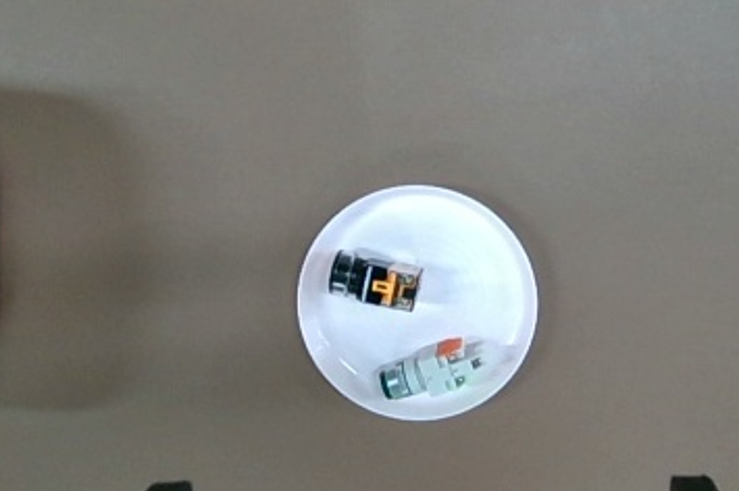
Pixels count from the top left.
The physical width of the white round plate comes out to 18.5 centimeters.
The distance from the camera to the white round plate is 63.4 centimeters.
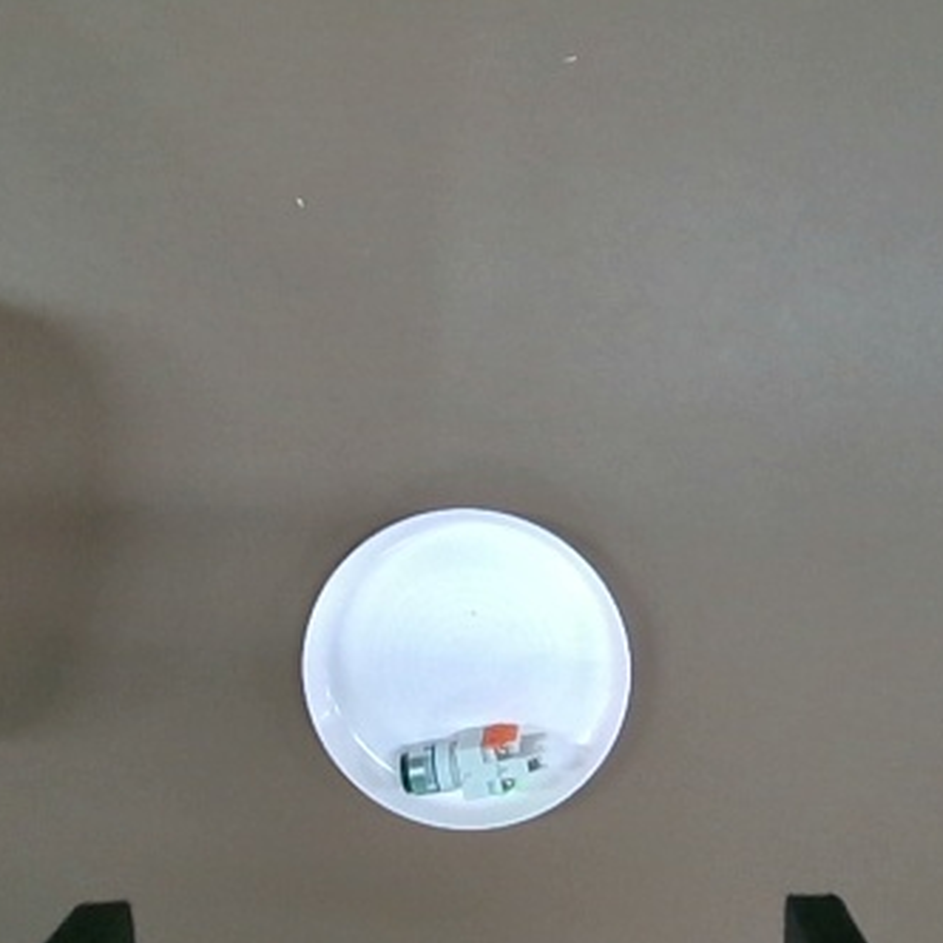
The physical width of the plate comes out to 18.4 centimeters.
The distance from the camera to the plate is 63.2 centimeters.
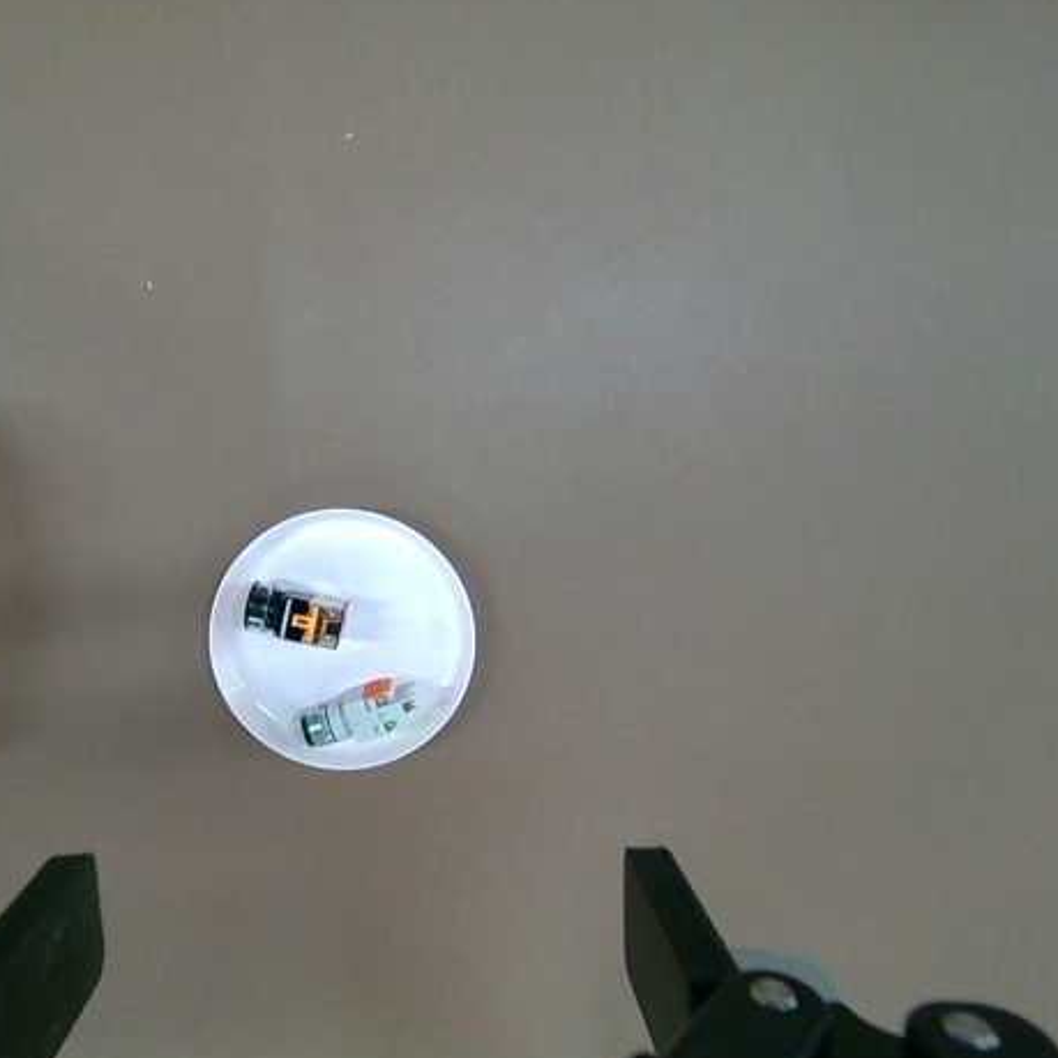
The distance from the camera to the white round plate is 63.3 centimeters.
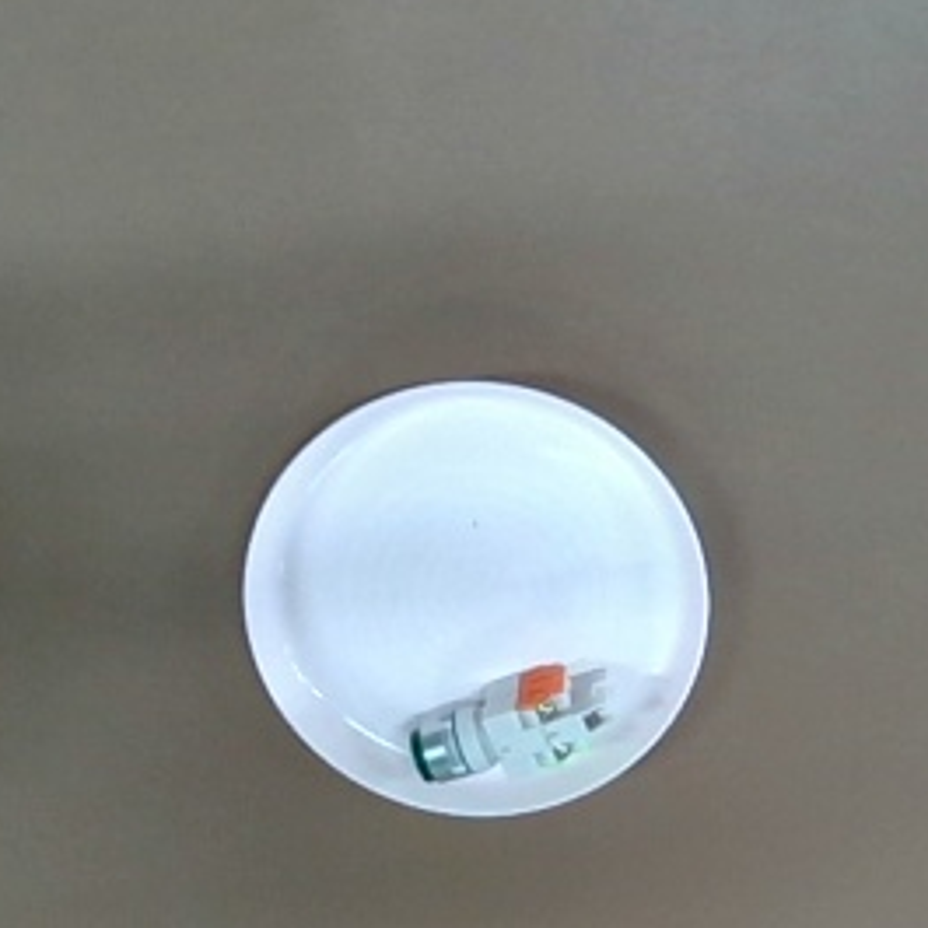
The distance from the camera to the plate located at (474, 534) is 54.9 centimeters.
